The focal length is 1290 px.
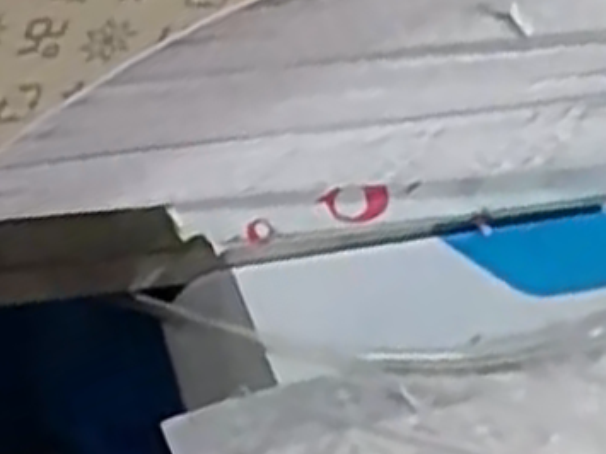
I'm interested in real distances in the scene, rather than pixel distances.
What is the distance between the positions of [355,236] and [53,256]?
0.15 metres

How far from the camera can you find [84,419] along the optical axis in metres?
1.01

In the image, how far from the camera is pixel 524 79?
24.87 inches

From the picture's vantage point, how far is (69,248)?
0.61 meters

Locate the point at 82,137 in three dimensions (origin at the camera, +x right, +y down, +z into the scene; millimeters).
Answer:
(-99, -41, 577)

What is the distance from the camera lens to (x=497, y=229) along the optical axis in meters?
0.68

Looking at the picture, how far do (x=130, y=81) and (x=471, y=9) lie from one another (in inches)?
6.68

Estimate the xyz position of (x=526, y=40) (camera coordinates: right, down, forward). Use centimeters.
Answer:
(9.9, -8.5, 61.3)

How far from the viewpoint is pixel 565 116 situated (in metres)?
0.66

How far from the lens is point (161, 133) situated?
59.0cm

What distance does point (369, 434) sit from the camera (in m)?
0.53

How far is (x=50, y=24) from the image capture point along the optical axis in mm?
540

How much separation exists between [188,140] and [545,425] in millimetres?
199

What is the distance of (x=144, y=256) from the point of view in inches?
24.91

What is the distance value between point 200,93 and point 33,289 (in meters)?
0.14

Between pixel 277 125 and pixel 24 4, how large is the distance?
13.5 cm

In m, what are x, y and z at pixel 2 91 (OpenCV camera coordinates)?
(-0.125, -0.057, 0.529)

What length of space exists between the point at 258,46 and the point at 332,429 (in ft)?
0.57
